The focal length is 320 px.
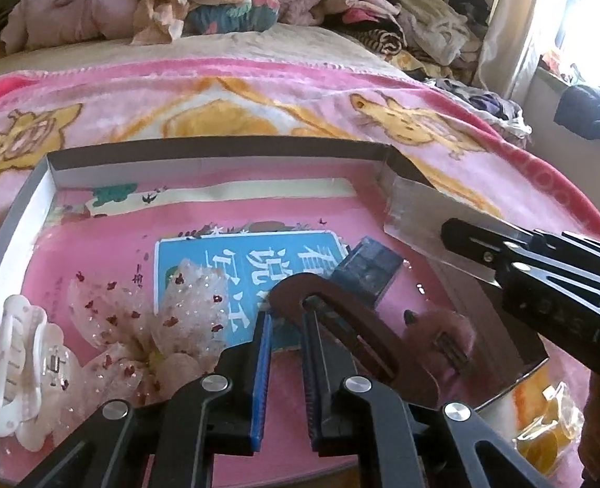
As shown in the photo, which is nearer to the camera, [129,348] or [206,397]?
[206,397]

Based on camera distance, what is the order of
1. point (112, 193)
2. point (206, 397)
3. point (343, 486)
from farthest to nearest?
1. point (112, 193)
2. point (343, 486)
3. point (206, 397)

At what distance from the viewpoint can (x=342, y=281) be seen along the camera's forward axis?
0.169 metres

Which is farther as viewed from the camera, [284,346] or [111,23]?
[111,23]

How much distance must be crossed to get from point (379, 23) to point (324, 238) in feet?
4.918

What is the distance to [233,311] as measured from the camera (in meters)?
0.166

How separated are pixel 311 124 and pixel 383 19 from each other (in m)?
1.316

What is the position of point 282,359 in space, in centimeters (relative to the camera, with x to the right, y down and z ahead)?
(-0.8, 5.8, 15.4)

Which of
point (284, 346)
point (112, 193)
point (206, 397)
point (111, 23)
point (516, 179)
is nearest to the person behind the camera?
point (206, 397)

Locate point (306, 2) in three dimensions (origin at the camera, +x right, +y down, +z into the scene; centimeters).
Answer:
(4.6, -114.2, 120.7)

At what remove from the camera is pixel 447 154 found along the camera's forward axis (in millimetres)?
383

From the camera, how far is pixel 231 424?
65mm

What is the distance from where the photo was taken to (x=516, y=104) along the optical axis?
121.6cm

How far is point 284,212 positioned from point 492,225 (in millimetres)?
144

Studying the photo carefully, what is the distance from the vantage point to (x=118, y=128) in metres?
0.292

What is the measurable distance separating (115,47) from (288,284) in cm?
91.0

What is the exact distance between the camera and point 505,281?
10.6 centimetres

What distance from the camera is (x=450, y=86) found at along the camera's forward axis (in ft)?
4.278

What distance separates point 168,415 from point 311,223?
0.183 meters

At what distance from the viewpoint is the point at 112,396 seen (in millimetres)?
95

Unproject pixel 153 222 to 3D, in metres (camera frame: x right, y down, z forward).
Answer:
(-0.100, -0.015, 0.204)

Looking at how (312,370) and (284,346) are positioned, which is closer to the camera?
(312,370)
